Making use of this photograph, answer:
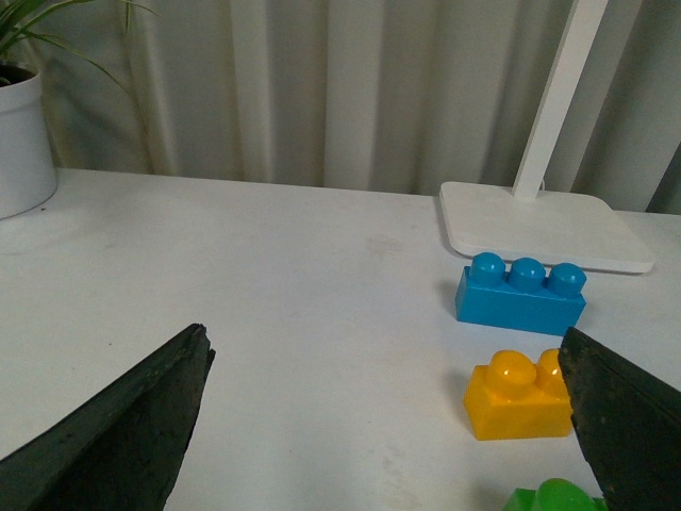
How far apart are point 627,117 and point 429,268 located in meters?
0.373

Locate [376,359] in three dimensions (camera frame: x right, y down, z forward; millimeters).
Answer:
(28, 77, 333)

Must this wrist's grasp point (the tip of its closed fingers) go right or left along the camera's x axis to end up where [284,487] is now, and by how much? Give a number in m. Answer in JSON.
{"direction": "left", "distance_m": 0.043}

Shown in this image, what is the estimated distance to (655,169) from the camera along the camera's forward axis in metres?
0.563

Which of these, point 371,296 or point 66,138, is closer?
point 371,296

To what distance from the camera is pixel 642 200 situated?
1.930ft

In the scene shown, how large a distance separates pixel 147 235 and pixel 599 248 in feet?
1.640

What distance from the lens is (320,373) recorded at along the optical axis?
0.320 m

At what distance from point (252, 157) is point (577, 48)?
426mm

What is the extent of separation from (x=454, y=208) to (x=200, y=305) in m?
0.322

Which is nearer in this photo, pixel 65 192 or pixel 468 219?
pixel 468 219

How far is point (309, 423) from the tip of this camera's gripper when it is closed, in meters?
0.204

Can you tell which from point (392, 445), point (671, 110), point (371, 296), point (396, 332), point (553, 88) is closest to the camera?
point (392, 445)

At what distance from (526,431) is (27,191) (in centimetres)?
56.7

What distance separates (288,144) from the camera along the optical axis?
628 millimetres

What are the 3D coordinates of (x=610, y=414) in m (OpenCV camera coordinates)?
(0.053, 0.030, 0.083)

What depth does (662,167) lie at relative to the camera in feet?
1.826

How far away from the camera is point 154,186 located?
0.582m

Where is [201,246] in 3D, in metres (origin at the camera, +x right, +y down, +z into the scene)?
(-0.150, -0.016, 0.459)

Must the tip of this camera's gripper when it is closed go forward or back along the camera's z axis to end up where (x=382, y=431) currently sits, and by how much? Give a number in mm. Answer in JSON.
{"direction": "forward", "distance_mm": 178}

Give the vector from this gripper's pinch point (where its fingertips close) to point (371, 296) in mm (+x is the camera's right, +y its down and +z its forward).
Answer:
(20, 14, 298)

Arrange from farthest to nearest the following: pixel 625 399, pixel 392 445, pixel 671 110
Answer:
1. pixel 671 110
2. pixel 392 445
3. pixel 625 399

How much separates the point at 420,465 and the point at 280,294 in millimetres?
197

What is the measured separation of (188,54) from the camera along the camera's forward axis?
0.564 metres

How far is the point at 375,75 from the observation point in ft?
1.788

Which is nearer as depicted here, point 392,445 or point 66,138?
point 392,445

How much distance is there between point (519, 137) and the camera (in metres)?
0.601
